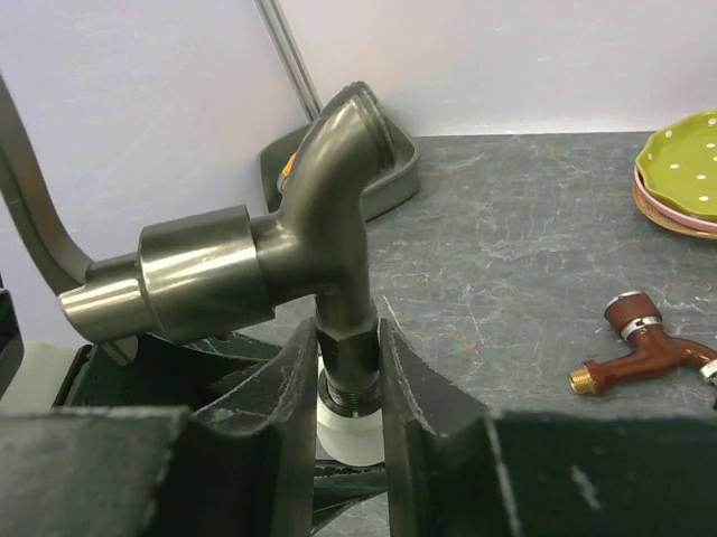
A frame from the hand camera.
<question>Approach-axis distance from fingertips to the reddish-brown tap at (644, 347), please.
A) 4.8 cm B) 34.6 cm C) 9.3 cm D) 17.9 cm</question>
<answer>C) 9.3 cm</answer>
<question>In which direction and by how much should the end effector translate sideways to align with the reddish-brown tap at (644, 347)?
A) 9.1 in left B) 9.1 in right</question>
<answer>B) 9.1 in right</answer>
